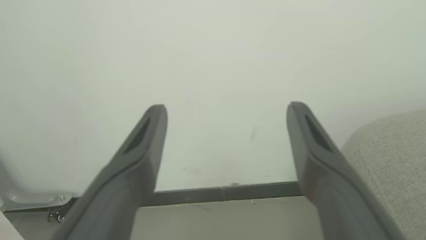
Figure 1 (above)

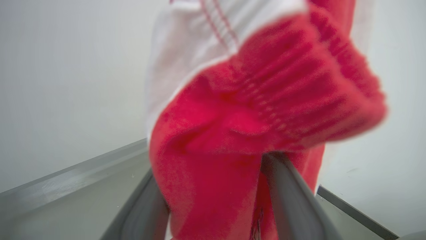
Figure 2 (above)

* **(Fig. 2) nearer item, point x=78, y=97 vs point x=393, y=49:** Point x=393, y=49
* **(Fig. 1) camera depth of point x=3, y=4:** 671 mm
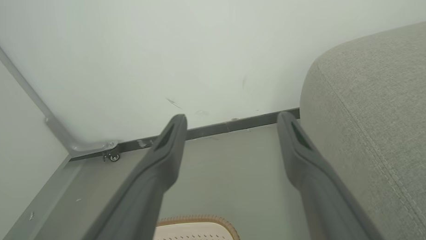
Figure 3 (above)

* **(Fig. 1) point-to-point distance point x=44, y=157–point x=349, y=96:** 833 mm
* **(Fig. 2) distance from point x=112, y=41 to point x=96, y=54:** 71 mm
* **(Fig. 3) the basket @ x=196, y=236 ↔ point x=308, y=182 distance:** 461 mm
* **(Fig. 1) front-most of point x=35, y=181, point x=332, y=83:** Point x=332, y=83
